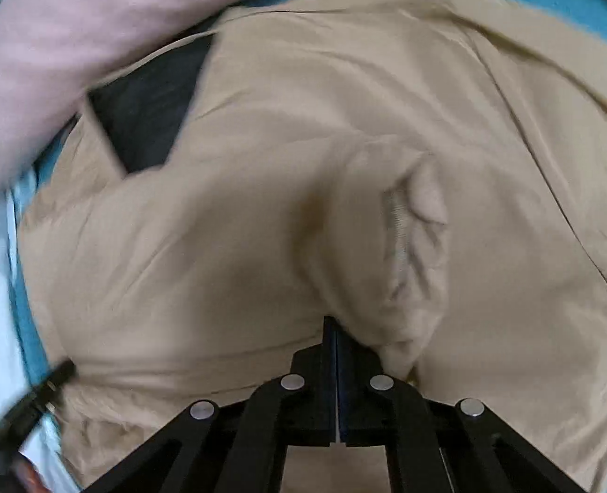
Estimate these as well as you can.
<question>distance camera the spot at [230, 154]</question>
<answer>13.8 centimeters.</answer>
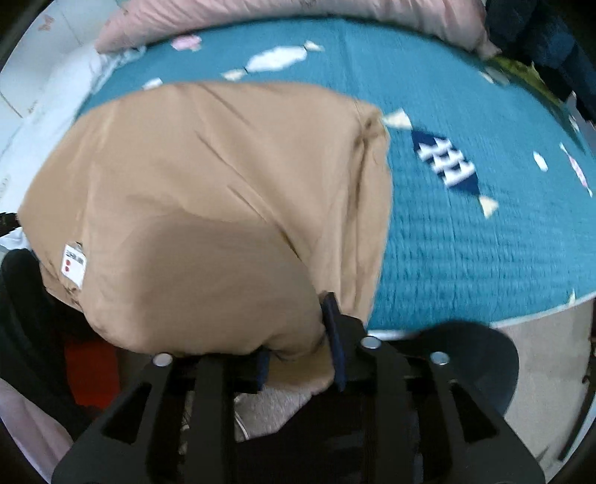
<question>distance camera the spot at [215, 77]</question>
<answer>28.0 centimeters.</answer>
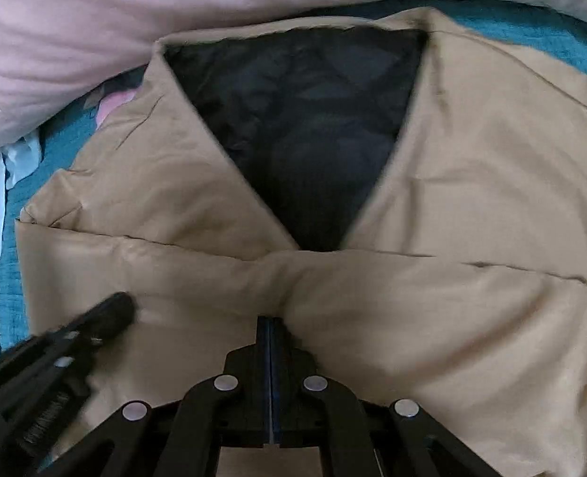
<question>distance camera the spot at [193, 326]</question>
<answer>12.0 centimeters.</answer>
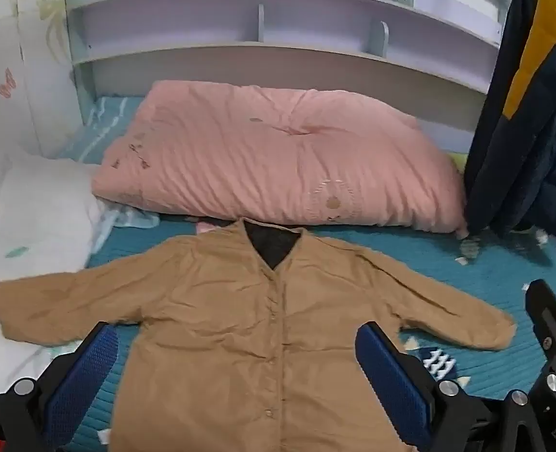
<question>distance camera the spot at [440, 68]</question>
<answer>104.1 centimeters.</answer>
